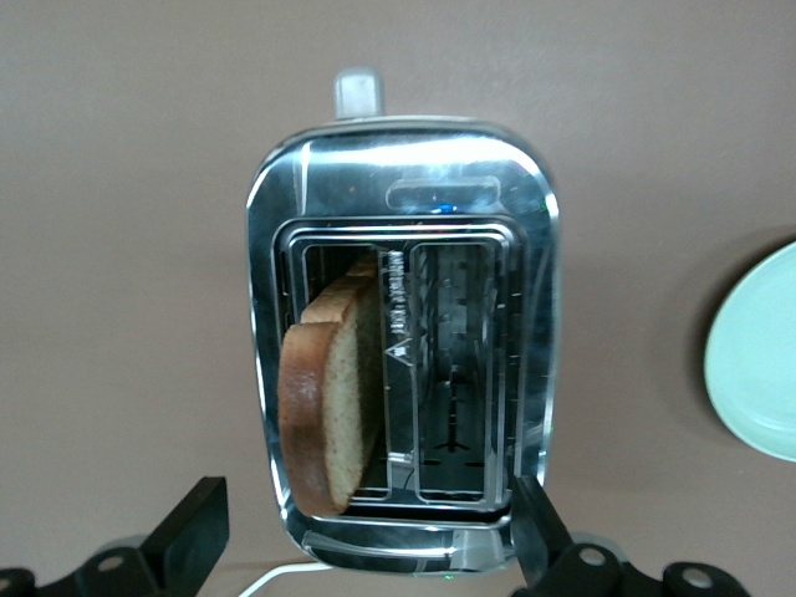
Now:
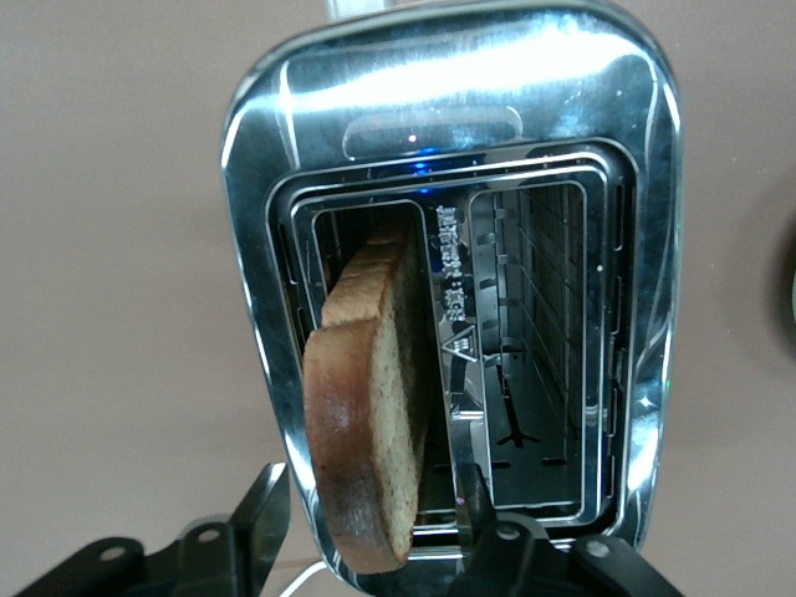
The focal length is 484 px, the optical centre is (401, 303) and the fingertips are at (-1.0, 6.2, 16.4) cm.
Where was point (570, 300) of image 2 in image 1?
[487, 330]
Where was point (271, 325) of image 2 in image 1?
[266, 323]
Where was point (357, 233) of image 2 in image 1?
[341, 267]
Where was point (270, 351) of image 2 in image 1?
[262, 342]
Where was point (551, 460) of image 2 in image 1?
[472, 463]
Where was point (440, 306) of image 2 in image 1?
[387, 321]
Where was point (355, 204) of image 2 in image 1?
[335, 243]
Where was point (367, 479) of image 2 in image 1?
[315, 430]
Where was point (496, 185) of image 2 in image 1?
[431, 241]
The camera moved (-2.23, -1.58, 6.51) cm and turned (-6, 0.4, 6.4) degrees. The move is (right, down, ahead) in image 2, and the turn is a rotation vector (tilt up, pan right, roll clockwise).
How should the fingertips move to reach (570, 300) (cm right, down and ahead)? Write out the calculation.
In image 1: (487, 330)
Lens distortion: small
With the camera's turn undone = (487, 330) rotated by (6, -0.4, -6.4) degrees = (483, 270)
Parallax in x = 483 − 570 = -87 px
Pixels from centre = 483 − 401 = 82 px
Depth = (focal length × move right − pixels from centre × move ahead) / parallax = (484 × (-2.23) − 82 × 6.51) / (-87) = (-1079.32 − 533.82) / (-87) = -1613.14 / (-87) = 18.5 cm
Right of the camera = (x − centre x) × depth / focal length = (570 − 401) × 18.5 / 484 = 6.5 cm
Down from the camera = (y − centre y) × depth / focal length = (300 − 303) × 18.5 / 484 = -0.1 cm
Offset = (right, down, depth) − fingertips = (6.5, -0.1, 18.5) − (-1.0, 6.2, 16.4) = (7.5, -6.3, 2.1) cm
Between the fingers? no
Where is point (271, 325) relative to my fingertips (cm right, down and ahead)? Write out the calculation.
In image 1: (266, 323)
Lens distortion: small
With the camera's turn undone = (266, 323) rotated by (6, -0.4, -6.4) degrees = (263, 288)
Parallax in y = 288 − 325 = -37 px
Pixels from centre = 288 − 303 = -15 px
Depth = (focal length × move down − pixels from centre × move ahead) / parallax = (484 × (-1.58) − (-15) × 6.51) / (-37) = (-764.72 − (-97.65)) / (-37) = -667.07 / (-37) = 18.0 cm
Right of the camera = (x − centre x) × depth / focal length = (271 − 401) × 18.0 / 484 = -4.8 cm
Down from the camera = (y − centre y) × depth / focal length = (325 − 303) × 18.0 / 484 = 0.8 cm
Offset = (right, down, depth) − fingertips = (-4.8, 0.8, 18.0) − (-1.0, 6.2, 16.4) = (-3.8, -5.4, 1.6) cm
Between the fingers? no
